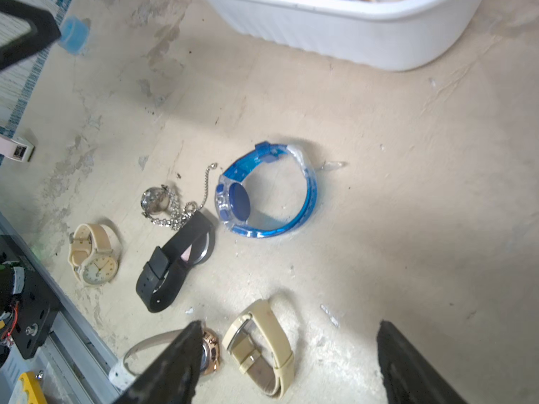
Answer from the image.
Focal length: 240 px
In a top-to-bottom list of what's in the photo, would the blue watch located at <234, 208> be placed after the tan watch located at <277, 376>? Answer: no
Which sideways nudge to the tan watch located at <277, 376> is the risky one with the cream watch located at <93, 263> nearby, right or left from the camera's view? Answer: left
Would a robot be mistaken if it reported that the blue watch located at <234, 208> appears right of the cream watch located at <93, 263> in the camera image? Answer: no
